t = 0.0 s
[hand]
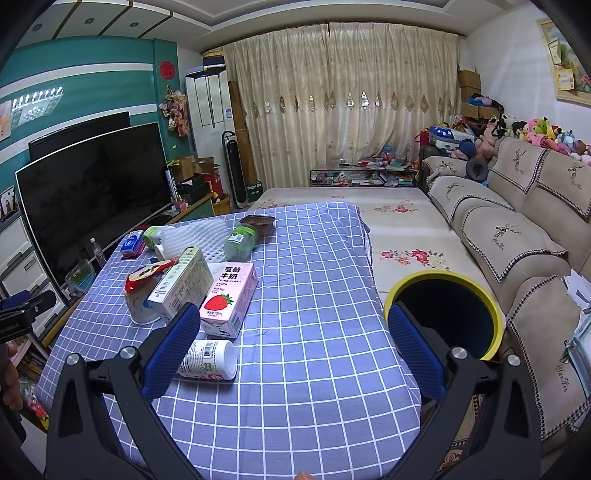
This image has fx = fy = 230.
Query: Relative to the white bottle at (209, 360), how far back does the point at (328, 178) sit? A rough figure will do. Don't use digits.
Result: Two hundred thirty-nine centimetres.
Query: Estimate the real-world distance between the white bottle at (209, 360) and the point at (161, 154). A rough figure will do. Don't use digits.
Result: Two hundred eighteen centimetres.
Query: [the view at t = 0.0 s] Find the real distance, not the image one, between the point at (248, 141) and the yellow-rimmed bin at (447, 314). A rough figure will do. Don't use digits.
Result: Two hundred ninety-three centimetres.
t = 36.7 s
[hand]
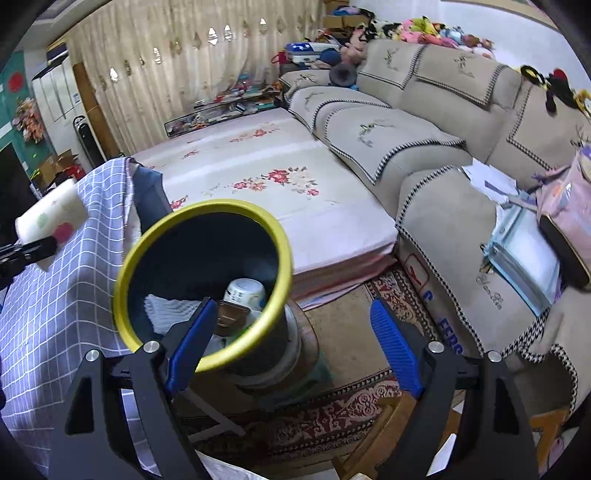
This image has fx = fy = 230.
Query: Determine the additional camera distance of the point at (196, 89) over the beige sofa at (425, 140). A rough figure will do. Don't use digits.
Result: One hundred twenty-seven centimetres.
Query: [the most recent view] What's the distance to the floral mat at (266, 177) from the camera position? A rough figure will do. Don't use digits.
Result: One hundred eighteen centimetres.
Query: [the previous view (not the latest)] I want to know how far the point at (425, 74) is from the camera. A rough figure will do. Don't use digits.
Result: One hundred eighty-two centimetres.
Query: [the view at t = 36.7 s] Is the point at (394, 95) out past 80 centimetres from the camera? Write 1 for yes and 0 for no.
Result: 1
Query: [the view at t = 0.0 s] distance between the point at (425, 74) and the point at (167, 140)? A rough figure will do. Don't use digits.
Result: Three hundred eleven centimetres.
